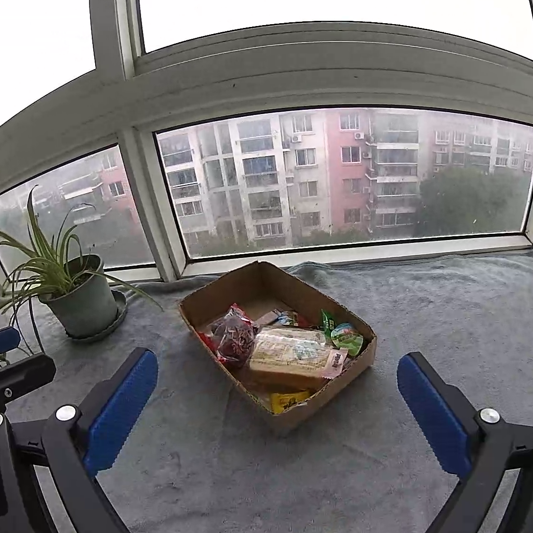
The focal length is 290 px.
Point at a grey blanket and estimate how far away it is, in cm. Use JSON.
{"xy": [219, 499], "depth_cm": 23.6}
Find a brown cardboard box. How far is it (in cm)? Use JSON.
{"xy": [259, 287], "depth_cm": 52.1}
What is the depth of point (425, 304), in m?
0.445
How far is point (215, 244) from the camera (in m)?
0.594
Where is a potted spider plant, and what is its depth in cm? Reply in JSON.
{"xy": [72, 297], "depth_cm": 40.2}
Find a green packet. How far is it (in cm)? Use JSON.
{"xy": [345, 336], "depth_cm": 35.4}
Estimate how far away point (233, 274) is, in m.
0.485
